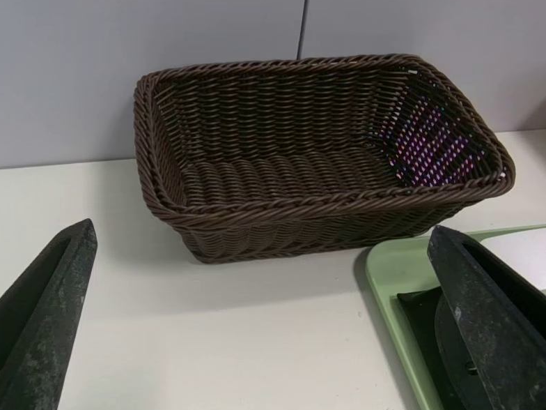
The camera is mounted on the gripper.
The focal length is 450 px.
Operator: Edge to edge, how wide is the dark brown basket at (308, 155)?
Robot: Approx. 7.5 in.
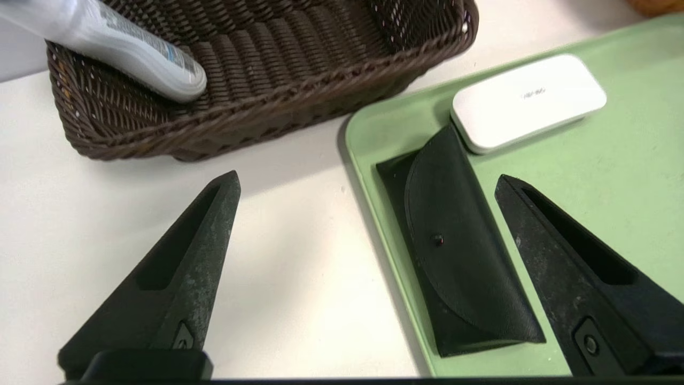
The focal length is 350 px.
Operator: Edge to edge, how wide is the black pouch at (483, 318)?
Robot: Approx. 2.6 in.
